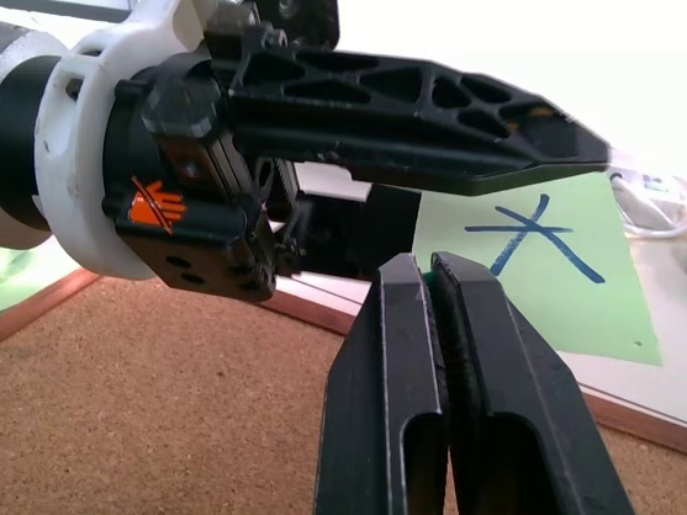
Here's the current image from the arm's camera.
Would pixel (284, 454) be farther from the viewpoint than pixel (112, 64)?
yes

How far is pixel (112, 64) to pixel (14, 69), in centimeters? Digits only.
3.2

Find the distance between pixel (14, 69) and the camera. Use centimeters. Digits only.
11.8

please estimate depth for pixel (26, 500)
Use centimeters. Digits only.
19.7

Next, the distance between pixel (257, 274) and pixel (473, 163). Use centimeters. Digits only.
5.6

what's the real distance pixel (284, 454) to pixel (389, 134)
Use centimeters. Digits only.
17.4

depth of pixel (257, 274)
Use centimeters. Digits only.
11.7

